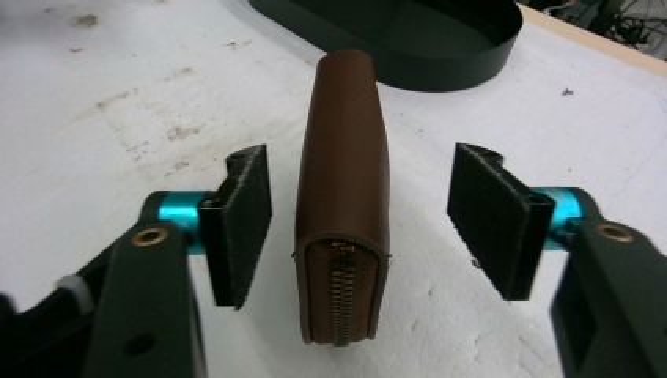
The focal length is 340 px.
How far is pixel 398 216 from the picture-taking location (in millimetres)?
192

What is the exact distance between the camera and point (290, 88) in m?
0.265

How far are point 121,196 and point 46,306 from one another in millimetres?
159

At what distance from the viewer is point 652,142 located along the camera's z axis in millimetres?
228

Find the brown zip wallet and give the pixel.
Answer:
(345, 189)

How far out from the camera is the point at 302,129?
0.774 feet

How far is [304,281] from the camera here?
9.4 cm

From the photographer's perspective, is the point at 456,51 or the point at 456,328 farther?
the point at 456,51

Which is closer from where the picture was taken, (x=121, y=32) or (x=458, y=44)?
(x=458, y=44)

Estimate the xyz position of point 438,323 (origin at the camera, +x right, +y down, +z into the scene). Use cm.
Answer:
(4.8, 6.2, 15.6)

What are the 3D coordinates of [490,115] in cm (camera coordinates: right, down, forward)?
(11.3, -5.2, 24.5)

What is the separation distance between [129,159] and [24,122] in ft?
0.313

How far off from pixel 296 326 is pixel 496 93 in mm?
223

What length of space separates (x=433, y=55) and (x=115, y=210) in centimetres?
25.9

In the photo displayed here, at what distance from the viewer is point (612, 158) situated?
0.720 feet

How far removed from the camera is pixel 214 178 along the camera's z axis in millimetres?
210

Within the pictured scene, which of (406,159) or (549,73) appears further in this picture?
(549,73)

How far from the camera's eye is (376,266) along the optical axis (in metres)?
0.092
